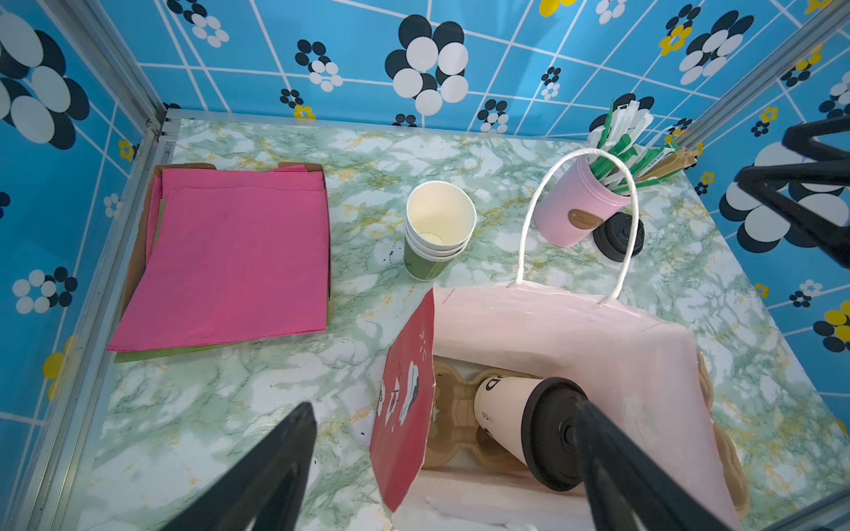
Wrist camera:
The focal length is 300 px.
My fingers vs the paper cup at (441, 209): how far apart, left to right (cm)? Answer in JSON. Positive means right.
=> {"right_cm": 0.4}
